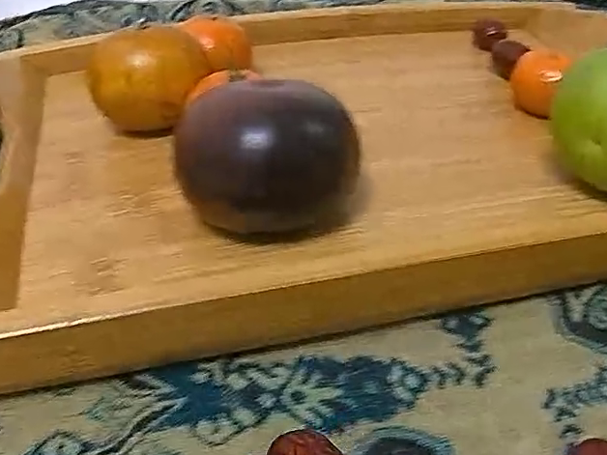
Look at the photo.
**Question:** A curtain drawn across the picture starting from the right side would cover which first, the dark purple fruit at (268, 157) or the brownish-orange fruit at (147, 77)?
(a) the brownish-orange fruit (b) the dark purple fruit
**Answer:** (b) the dark purple fruit

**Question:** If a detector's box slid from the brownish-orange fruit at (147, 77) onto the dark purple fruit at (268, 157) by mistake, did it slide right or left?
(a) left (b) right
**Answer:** (b) right

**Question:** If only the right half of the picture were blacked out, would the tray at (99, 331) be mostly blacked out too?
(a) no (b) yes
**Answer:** (a) no

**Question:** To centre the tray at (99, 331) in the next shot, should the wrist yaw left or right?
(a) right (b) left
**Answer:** (b) left

